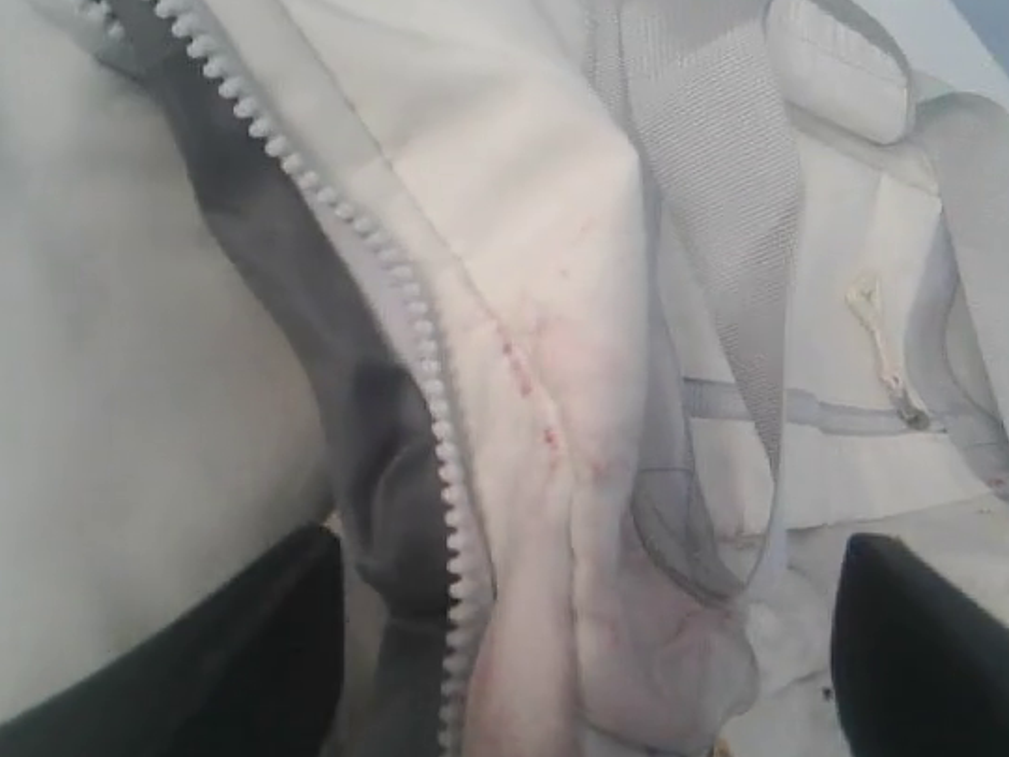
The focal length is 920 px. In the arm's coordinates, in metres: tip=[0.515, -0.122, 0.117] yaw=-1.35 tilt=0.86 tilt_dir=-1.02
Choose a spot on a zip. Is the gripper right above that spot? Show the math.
Zip: at (170, 0)
Where the gripper would land: (428, 528)
Offset right in the picture ≈ -0.021 m
Offset up in the picture ≈ 0.080 m
Picture right, in the arm's axes = (cos(yaw), sin(yaw)) = (cos(-1.35), sin(-1.35)) = (0.219, -0.976)
Picture up, in the arm's axes = (-sin(yaw), cos(yaw)) = (0.976, 0.219)
Move = offset right · picture right + offset up · picture up = -0.021 · (0.219, -0.976) + 0.080 · (0.976, 0.219) = (0.073, 0.038) m
New position = tip + move = (0.515, -0.122) + (0.073, 0.038) = (0.588, -0.084) m
Distance to move = √(0.073² + 0.038²) = 0.082 m
Lined up (within 0.02 m)? 0.082 ≥ 0.02, so no
